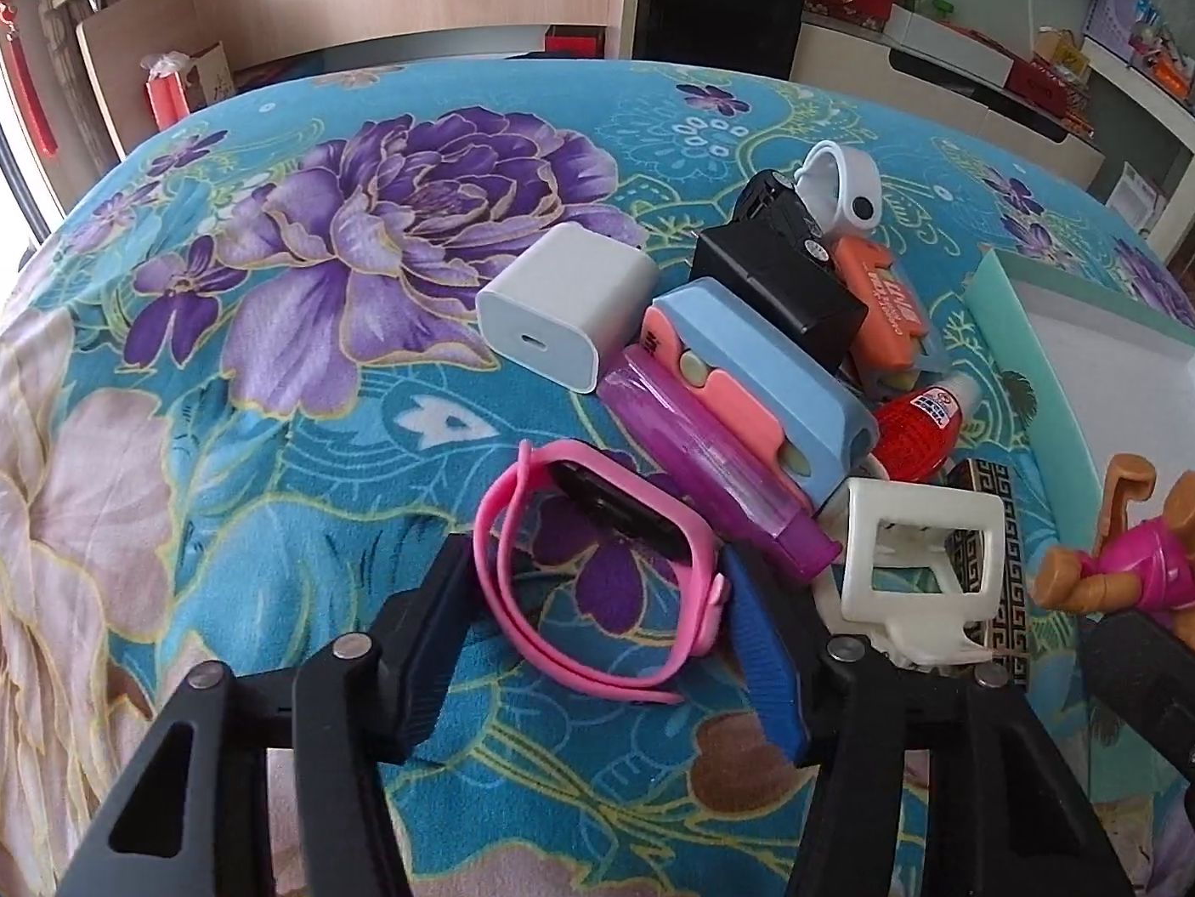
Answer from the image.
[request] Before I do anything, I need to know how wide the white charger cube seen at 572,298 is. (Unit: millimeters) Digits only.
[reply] 43
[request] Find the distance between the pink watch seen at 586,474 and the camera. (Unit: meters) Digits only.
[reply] 0.124
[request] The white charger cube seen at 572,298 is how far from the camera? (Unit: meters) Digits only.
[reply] 0.144
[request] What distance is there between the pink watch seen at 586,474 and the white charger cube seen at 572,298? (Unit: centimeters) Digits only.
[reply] 5.1
